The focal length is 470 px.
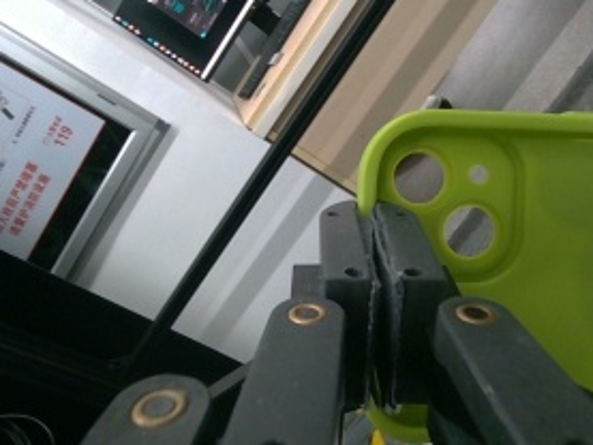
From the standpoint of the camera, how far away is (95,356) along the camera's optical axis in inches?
47.78

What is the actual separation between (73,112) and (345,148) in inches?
29.89

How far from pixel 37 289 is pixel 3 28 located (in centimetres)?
62.7

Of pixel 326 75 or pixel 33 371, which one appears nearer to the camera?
pixel 326 75

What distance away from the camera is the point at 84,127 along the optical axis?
1225 millimetres

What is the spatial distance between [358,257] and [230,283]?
1.430m

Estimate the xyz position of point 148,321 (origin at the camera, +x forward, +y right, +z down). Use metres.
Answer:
(1.221, -0.380, 0.257)

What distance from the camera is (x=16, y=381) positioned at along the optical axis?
1093mm

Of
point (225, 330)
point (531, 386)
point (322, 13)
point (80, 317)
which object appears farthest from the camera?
point (225, 330)

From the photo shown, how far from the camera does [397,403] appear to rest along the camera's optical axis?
79 millimetres

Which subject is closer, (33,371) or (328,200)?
(33,371)

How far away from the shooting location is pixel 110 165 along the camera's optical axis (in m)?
1.271

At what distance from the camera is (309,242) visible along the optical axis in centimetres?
147.8

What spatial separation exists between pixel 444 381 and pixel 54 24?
52.38 inches

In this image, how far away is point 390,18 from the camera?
1301 mm

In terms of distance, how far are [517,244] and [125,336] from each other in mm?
1258

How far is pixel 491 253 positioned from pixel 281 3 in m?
1.996

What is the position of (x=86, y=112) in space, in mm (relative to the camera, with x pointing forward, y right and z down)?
(1213, -539, -285)

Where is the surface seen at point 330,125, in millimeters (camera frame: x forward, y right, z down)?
(1392, 104, -294)

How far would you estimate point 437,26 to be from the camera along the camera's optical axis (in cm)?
134.1

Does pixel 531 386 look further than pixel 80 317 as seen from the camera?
No

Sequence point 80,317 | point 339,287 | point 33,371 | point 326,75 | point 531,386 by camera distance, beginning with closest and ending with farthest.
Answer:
point 531,386
point 339,287
point 326,75
point 33,371
point 80,317

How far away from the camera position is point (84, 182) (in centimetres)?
127.6
